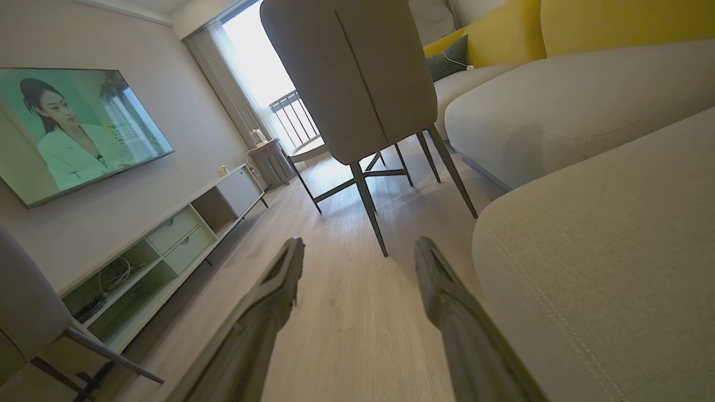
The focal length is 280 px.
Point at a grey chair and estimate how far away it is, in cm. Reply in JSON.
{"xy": [357, 79], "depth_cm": 85.2}
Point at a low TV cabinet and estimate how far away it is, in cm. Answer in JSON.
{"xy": [178, 240], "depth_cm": 174.8}
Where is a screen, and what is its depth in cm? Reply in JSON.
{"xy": [72, 122], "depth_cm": 181.4}
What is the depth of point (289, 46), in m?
0.81
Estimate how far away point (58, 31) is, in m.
2.01
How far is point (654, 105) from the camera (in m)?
0.53
